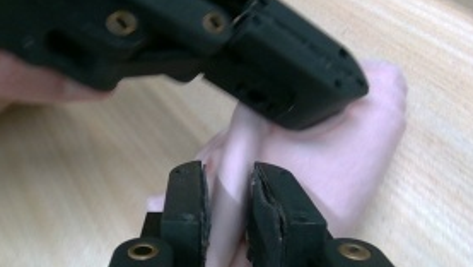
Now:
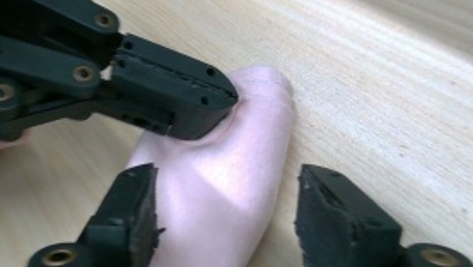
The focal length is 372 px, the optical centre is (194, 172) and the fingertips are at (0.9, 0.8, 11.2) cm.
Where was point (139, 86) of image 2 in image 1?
[271, 51]
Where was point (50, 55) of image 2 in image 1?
out of view
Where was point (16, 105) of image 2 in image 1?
[138, 42]
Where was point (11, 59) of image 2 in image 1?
out of view
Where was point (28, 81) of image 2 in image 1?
[149, 17]
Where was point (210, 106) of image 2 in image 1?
[344, 92]
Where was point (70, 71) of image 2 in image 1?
[201, 16]
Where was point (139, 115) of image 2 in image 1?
[259, 87]
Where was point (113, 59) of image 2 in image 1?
[242, 14]
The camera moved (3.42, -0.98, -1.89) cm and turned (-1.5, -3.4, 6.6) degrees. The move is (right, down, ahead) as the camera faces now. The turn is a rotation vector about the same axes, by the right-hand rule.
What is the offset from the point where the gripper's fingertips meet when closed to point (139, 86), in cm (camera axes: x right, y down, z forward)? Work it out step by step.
In image 1: (271, 51)
Lens distortion: small
Corrected for the turn = (271, 51) rotated by (1.5, 3.4, -6.6) degrees = (280, 29)
Disparity in x = 280 − 139 = 141 px
Pixels from centre = 280 − 194 = 86 px
Depth = (focal length × move right − pixels from centre × move ahead) / disparity = (372 × 3.42 − 86 × (-1.89)) / 141 = (1272.24 − (-162.54)) / 141 = 1434.78 / 141 = 10.2 cm
Right of the camera = (x − centre x) × depth / focal length = (139 − 194) × 10.2 / 372 = -1.5 cm
Down from the camera = (y − centre y) × depth / focal length = (86 − 172) × 10.2 / 372 = -2.4 cm
From the fingertips = (right, down, depth) − fingertips = (-1.5, -2.4, 10.2) − (0.9, 0.8, 11.2) = (-2.4, -3.2, -1.0) cm
Between the fingers? no
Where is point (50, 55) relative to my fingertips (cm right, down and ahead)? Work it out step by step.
In image 1: out of view, so can't triangulate
Estimated depth ≈ 10.2 cm
Right of the camera = (x − centre x) × depth / focal length = (50 − 194) × 10.2 / 372 = -3.9 cm
Down from the camera = (y − centre y) × depth / focal length = (55 − 172) × 10.2 / 372 = -3.2 cm
From the fingertips = (right, down, depth) − fingertips = (-3.9, -3.2, 10.2) − (0.9, 0.8, 11.2) = (-4.8, -4.0, -1.0) cm
Between the fingers? no
